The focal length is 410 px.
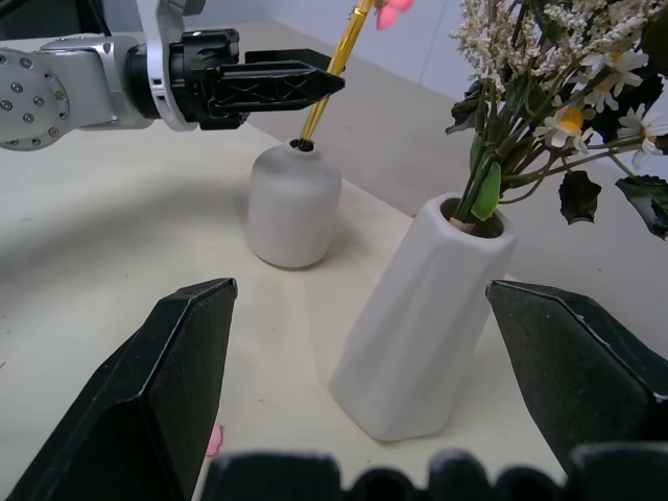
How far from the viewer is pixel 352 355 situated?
24.1cm

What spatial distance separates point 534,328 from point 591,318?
1.4cm

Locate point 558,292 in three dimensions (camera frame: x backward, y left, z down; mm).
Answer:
(-81, -45, 9)

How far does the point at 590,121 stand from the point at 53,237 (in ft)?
1.192

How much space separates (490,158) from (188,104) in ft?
0.618

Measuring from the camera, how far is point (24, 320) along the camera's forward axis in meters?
0.266

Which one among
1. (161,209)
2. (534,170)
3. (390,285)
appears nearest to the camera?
(534,170)

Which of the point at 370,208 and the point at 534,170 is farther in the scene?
the point at 370,208

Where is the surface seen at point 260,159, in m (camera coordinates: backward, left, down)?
(-0.311, 0.053, -0.068)

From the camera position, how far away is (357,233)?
0.406m

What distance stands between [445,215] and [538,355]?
0.411 ft

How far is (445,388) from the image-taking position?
0.228 metres

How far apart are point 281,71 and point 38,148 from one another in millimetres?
156

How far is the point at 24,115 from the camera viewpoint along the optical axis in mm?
233

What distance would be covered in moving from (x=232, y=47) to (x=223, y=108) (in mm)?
39

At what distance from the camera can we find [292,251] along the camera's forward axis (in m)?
0.326

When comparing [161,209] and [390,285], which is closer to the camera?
[390,285]

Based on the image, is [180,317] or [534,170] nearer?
[180,317]

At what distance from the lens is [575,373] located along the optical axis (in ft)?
0.232

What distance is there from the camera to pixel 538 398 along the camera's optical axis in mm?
82

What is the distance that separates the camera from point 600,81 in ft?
0.454

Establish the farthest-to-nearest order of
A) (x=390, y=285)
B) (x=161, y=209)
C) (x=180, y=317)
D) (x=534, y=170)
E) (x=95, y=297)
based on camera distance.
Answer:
(x=161, y=209) > (x=95, y=297) > (x=390, y=285) > (x=534, y=170) > (x=180, y=317)

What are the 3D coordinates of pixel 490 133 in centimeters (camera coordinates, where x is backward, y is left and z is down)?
(-17.1, -6.6, -4.9)
